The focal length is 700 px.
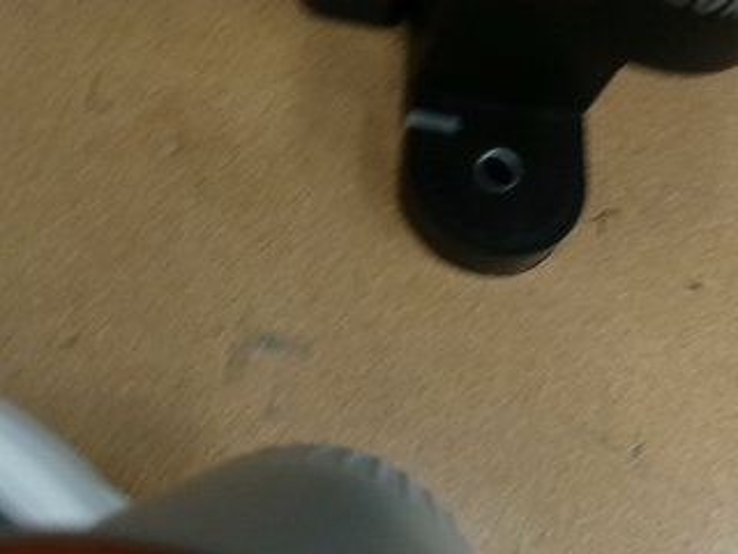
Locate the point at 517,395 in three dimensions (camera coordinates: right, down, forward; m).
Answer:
(0.081, 0.071, 0.420)

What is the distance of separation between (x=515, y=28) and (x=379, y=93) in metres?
0.113

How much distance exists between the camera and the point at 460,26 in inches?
15.66

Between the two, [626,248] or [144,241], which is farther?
[626,248]

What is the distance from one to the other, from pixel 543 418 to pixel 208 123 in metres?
0.274

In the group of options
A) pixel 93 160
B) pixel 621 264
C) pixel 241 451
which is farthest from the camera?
pixel 621 264

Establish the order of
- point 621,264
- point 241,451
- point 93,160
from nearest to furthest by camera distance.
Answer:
1. point 241,451
2. point 93,160
3. point 621,264

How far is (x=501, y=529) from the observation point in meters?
0.389

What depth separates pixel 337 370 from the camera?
15.93 inches

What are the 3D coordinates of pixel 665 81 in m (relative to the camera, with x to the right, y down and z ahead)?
(0.213, -0.145, 0.531)

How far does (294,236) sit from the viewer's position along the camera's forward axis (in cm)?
43.0

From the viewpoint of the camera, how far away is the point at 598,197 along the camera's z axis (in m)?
0.483

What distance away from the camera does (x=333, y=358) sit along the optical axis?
0.406 meters

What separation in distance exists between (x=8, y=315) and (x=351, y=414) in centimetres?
19.3

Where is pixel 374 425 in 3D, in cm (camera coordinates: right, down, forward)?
(-0.3, 8.4, 39.7)

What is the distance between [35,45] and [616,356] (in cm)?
41.1

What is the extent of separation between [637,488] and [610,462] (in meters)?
0.021

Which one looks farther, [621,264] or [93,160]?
[621,264]

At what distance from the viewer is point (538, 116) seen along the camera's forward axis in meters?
0.460

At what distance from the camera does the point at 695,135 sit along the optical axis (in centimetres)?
51.8

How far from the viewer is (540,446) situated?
1.347ft

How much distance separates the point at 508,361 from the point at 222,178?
207mm
